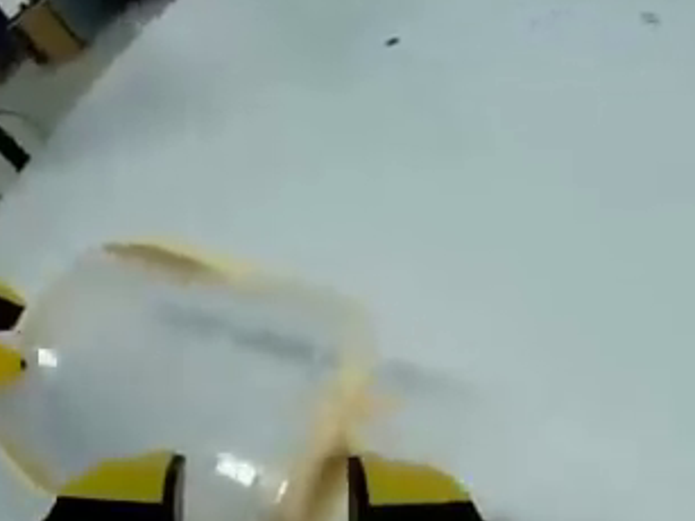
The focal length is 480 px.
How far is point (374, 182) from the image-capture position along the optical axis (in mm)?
285

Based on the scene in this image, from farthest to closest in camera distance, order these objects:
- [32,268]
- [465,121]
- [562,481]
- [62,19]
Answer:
[62,19]
[32,268]
[465,121]
[562,481]

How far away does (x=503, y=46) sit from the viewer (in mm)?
322

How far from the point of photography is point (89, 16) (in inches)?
157.22

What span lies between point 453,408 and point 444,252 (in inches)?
3.19

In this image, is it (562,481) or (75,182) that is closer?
(562,481)

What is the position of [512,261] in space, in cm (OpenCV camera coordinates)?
(8.1, 0.1, 22.4)

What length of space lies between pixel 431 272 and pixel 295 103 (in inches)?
8.03

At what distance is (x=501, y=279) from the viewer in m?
0.220

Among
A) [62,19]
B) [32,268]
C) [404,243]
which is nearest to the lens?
[404,243]

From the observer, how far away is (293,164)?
32.3 centimetres

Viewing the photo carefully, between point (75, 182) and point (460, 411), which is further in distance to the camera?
point (75, 182)

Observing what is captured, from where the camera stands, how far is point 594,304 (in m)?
0.196

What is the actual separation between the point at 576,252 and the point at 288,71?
0.301m

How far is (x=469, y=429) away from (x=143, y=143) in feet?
1.295

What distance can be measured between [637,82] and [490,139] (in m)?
0.116

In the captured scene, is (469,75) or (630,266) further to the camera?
(469,75)

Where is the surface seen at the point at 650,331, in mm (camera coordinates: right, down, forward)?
(135, 31, 178)

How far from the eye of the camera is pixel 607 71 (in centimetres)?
27.2

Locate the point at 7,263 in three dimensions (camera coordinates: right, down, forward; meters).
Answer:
(-0.344, 0.005, 0.402)

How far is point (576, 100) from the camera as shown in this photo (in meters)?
0.267

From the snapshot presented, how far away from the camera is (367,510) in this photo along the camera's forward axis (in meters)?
0.084

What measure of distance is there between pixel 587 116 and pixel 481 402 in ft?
0.596
